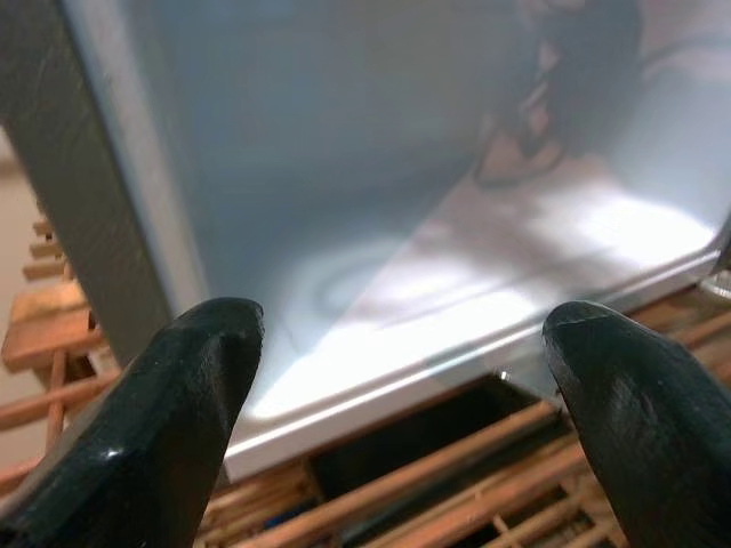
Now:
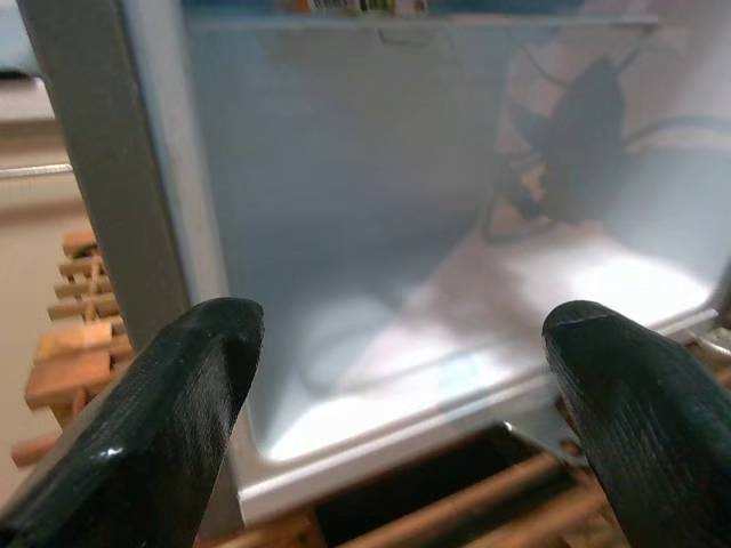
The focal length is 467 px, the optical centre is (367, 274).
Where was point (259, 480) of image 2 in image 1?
[244, 438]
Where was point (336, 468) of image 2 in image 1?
[324, 424]
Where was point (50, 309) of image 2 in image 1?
[26, 269]
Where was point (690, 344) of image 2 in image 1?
[690, 288]
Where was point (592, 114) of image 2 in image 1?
[597, 42]
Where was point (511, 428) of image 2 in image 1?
[504, 377]
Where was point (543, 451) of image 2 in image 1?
[538, 400]
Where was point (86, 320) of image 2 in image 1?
[63, 279]
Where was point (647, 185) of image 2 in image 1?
[653, 119]
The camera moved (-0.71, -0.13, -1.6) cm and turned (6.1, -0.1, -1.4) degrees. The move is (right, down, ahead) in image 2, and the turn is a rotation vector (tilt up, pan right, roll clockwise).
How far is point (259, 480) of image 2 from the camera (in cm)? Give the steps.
In image 1: (244, 438)
Lens distortion: small
Without the rotation = (244, 438) rotated by (-6.1, 0.1, 1.4) degrees = (235, 493)
Parallax in x = 235 - 259 = -24 px
Pixels from centre = 235 - 367 = -132 px
Depth = (focal length * move right - pixels from centre * move ahead) / parallax = (467 * (-0.71) - (-132) * (-1.6)) / (-24) = (-331.57 - 211.2) / (-24) = -542.77 / (-24) = 22.6 cm
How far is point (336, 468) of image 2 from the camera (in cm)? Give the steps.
In image 1: (324, 424)
Lens distortion: small
Without the rotation = (324, 424) rotated by (-6.1, 0.1, 1.4) degrees = (319, 480)
Parallax in x = 319 - 336 = -17 px
Pixels from centre = 319 - 367 = -48 px
Depth = (focal length * move right - pixels from centre * move ahead) / parallax = (467 * (-0.71) - (-48) * (-1.6)) / (-17) = (-331.57 - 76.8) / (-17) = -408.37 / (-17) = 24.0 cm
